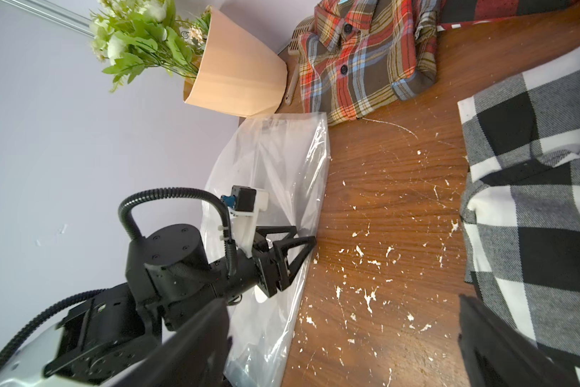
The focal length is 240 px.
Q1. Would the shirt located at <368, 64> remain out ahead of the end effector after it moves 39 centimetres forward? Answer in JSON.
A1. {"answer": false}

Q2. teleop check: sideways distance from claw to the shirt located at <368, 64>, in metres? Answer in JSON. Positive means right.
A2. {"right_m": 0.058}

